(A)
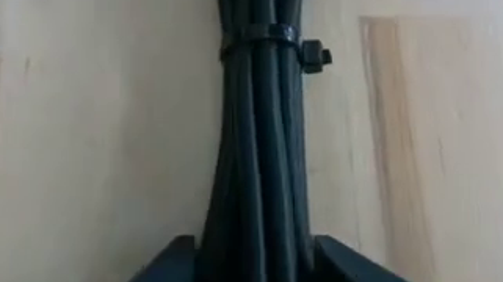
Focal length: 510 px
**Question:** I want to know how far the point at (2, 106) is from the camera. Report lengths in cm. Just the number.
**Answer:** 10.6

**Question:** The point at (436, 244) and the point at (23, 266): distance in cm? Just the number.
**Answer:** 8.8

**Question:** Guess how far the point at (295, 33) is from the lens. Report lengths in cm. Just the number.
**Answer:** 9.9

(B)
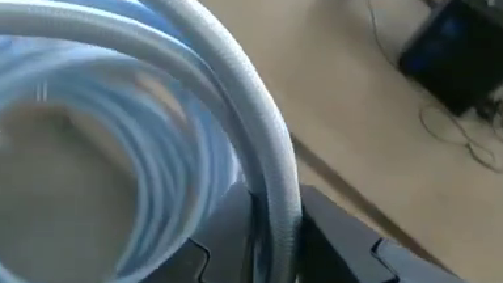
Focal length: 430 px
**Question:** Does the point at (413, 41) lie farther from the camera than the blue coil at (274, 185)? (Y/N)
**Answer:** Y

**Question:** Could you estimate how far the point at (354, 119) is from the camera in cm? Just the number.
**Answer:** 194.3

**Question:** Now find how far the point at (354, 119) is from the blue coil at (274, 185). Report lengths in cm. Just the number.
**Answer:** 190.9

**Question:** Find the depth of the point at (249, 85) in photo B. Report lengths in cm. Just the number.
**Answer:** 8.9

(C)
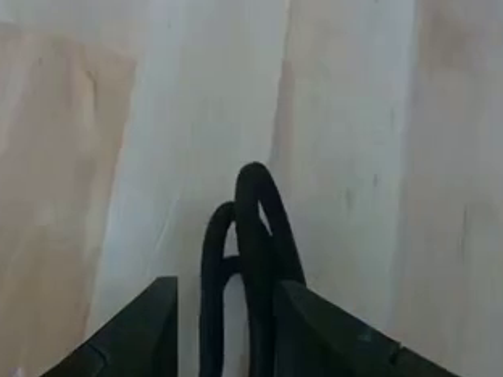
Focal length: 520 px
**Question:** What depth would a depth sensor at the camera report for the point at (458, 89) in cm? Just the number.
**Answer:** 19.5

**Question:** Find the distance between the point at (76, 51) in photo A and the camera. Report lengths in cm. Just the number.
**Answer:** 11.2

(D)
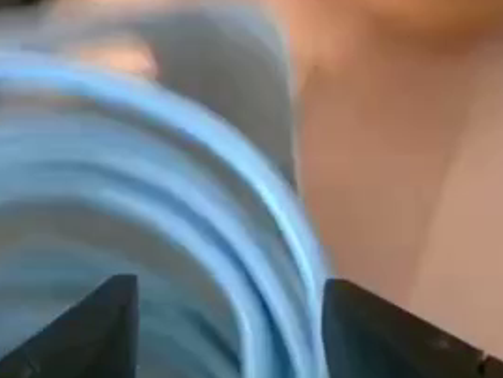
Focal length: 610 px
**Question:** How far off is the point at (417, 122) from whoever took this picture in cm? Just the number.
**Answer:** 21.5

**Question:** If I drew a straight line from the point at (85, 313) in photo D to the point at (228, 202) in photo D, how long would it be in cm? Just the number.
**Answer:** 6.0

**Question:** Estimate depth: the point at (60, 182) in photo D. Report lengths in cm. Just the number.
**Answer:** 15.1

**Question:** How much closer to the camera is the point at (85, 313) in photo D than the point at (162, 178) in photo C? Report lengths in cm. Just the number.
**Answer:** 5.6

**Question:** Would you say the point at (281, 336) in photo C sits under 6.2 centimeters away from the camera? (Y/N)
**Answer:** N

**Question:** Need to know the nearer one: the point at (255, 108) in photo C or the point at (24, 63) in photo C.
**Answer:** point at (24, 63) in photo C

